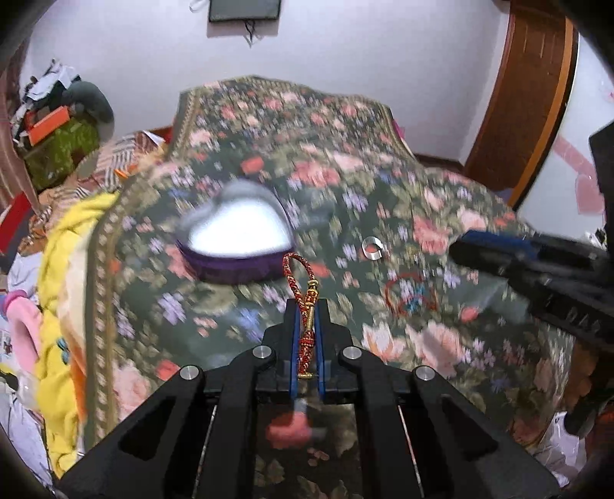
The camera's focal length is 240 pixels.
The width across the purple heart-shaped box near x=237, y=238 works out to 93 mm.
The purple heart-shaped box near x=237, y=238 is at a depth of 182 mm.
